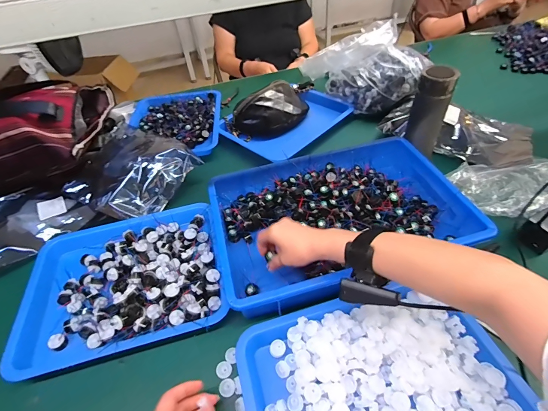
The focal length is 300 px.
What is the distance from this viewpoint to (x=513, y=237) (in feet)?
1.715

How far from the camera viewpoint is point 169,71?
2.502 meters

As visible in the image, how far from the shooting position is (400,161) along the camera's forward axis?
0.644 metres

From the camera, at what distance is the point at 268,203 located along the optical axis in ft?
1.898

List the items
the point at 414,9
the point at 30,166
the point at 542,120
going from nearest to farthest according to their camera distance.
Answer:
the point at 30,166 → the point at 542,120 → the point at 414,9

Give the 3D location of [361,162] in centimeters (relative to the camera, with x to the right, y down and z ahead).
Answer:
(18.2, -9.0, 63.1)

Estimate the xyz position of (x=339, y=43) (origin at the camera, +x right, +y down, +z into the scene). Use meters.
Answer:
(0.232, -0.574, 1.064)

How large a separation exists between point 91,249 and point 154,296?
7.55 inches

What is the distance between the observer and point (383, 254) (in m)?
0.332

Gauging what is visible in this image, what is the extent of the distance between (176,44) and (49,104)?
2.088 metres

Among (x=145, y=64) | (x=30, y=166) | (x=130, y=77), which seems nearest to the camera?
(x=30, y=166)

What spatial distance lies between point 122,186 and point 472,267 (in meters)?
0.632

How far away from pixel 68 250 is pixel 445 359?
0.636 meters

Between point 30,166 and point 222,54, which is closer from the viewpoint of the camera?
point 30,166

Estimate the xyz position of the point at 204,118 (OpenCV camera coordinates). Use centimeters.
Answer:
(-18.9, -23.8, 82.5)

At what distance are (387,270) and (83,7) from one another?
14.98 inches

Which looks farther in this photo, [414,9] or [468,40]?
[414,9]

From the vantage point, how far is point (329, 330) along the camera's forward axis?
1.346ft

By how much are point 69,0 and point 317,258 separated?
14.14 inches

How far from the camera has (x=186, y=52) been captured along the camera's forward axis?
7.882ft

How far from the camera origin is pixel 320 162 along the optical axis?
2.034 feet

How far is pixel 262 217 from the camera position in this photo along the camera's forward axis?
1.852 ft

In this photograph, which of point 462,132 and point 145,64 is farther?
point 145,64
